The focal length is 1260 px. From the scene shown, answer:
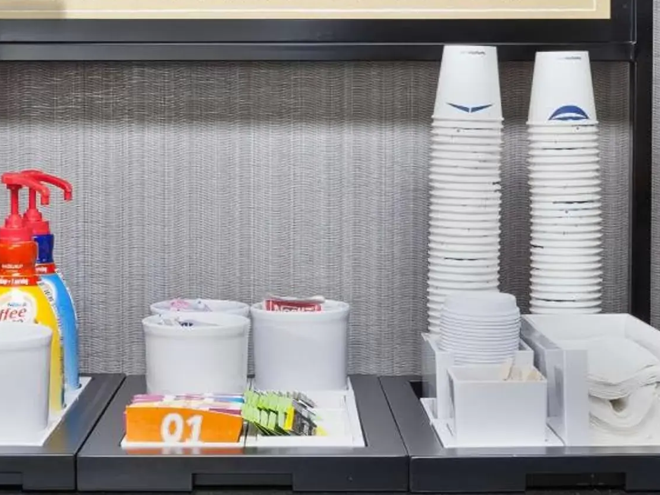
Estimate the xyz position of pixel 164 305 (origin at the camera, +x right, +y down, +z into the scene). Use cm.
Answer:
(-19, 7, 143)

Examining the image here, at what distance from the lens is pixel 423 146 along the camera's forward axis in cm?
157

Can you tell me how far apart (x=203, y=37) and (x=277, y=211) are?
0.76 ft

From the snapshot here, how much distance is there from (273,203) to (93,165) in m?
0.23

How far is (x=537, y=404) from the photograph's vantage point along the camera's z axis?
1.16 m

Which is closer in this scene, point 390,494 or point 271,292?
point 390,494

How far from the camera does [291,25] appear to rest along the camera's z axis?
1.49 metres

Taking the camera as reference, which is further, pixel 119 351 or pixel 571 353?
pixel 119 351

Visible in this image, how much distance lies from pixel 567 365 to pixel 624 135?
0.50 m

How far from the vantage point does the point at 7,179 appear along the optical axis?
1368mm

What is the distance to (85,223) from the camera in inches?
61.3

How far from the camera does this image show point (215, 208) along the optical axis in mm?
1560

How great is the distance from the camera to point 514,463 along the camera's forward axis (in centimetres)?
113

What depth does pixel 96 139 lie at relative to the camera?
155 cm

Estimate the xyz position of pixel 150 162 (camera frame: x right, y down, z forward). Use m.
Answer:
(-0.22, -0.11, 1.55)

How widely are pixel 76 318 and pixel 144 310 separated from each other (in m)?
0.08

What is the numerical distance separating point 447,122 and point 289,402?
0.38 metres

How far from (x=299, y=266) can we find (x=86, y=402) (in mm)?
348

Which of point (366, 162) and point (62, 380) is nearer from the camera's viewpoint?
point (62, 380)

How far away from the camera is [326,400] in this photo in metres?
1.33

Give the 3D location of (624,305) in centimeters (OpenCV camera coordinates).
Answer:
(36, 7, 158)
